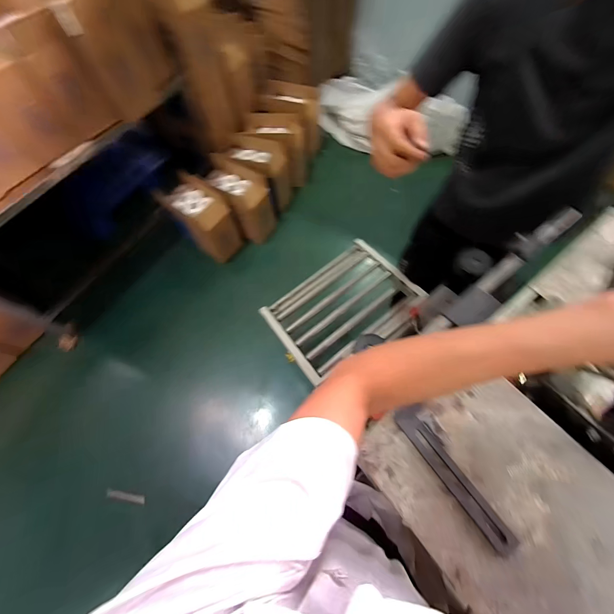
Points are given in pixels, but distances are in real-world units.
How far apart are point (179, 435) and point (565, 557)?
145.8 cm

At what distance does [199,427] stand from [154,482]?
288 millimetres

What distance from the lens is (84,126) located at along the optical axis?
4.071ft

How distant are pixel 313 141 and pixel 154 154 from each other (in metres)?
1.06

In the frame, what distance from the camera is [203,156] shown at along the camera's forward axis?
5.820 ft

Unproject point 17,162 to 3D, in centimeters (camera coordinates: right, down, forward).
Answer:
(-129.3, -64.5, 126.1)

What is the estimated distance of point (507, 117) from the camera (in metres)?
0.57

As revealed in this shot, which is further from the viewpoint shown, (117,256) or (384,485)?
(117,256)

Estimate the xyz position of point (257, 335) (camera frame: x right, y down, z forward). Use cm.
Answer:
(-26.9, 15.8, 154.6)

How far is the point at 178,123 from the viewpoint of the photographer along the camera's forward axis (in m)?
1.64

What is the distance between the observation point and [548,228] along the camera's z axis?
58.5cm

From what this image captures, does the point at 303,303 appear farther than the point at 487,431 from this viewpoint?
Yes

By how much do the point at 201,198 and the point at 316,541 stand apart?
1.80 m

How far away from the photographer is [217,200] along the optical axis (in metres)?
1.60

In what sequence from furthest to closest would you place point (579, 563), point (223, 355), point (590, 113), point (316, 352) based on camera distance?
point (223, 355), point (316, 352), point (590, 113), point (579, 563)

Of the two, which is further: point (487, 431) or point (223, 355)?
point (223, 355)

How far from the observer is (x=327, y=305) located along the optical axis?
1300 mm

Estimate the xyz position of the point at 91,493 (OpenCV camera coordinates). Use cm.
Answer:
(-98.2, 85.3, 128.8)

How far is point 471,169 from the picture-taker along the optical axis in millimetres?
658

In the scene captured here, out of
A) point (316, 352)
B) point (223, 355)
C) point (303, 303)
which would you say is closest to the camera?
point (316, 352)

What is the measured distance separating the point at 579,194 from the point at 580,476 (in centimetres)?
52.0

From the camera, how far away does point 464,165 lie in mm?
680

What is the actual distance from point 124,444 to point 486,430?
1.52m
